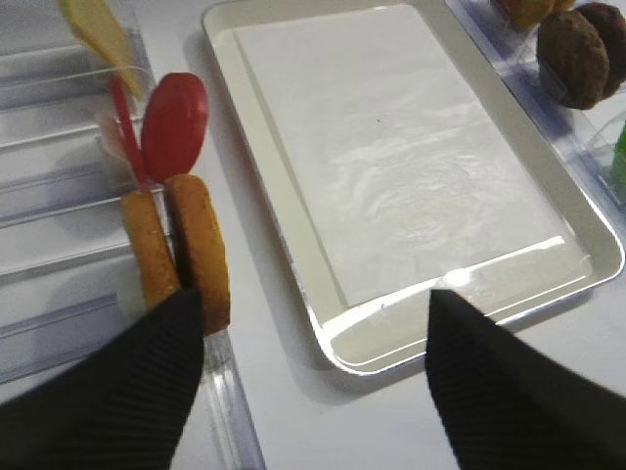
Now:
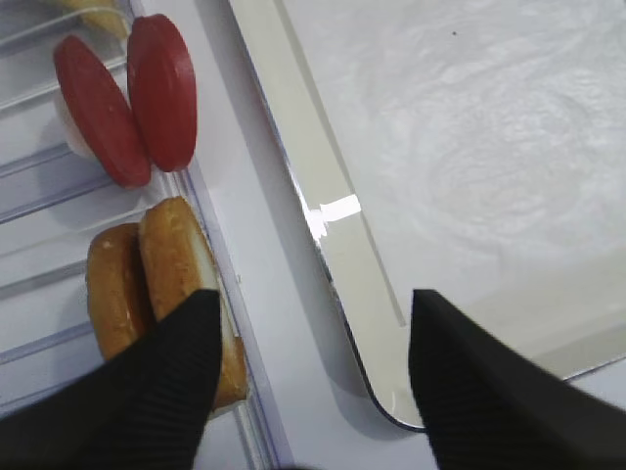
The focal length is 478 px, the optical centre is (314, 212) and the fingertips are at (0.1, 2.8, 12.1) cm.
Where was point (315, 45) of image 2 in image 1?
[282, 117]
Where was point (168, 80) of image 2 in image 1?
[187, 112]
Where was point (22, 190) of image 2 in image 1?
[31, 201]
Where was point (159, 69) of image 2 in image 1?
[183, 104]
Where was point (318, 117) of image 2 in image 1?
[282, 161]
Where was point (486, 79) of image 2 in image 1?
[400, 149]
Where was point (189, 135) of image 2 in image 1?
[196, 149]
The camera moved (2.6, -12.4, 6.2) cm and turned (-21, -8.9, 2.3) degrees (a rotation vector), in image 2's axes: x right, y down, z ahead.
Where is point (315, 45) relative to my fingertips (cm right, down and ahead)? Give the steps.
In image 1: (282, 117)
Lens distortion: small
With the camera's turn undone = (282, 117) rotated by (21, 8.9, -2.3) degrees = (350, -90)
Shift in y = -90 - 45 = -135 px
Pixels from centre = -90 - 212 = -302 px
Depth = (focal length × move down - pixels from centre × move ahead) / shift = (478 × (-12.4) - (-302) × 6.2) / (-135) = (-5927.2 - (-1872.4)) / (-135) = -4054.8 / (-135) = 30.0 cm
Right of the camera = (x - centre x) × depth / focal length = (315 - 314) × 30.0 / 478 = 0.1 cm
Down from the camera = (y - centre y) × depth / focal length = (45 - 212) × 30.0 / 478 = -10.5 cm
From the fingertips = (right, down, depth) - fingertips = (0.1, -10.5, 30.0) - (0.1, 2.8, 12.1) = (0.0, -13.3, 17.9) cm
Would the fingertips close on that exact spot? no
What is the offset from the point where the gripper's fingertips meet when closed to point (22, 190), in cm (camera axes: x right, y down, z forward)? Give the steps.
In image 1: (31, 201)
Lens distortion: small
With the camera's turn undone = (31, 201) rotated by (21, 8.9, -2.3) degrees = (104, 34)
Shift in y = 34 - 190 = -156 px
Pixels from centre = 34 - 212 = -178 px
Depth = (focal length × move down - pixels from centre × move ahead) / shift = (478 × (-12.4) - (-178) × 6.2) / (-156) = (-5927.2 - (-1103.6)) / (-156) = -4823.6 / (-156) = 30.9 cm
Right of the camera ≈ -18.6 cm
Down from the camera ≈ -1.4 cm
From the fingertips = (right, down, depth) - fingertips = (-18.6, -1.4, 30.9) - (0.1, 2.8, 12.1) = (-18.7, -4.2, 18.8) cm
Would the fingertips close on that exact spot? no
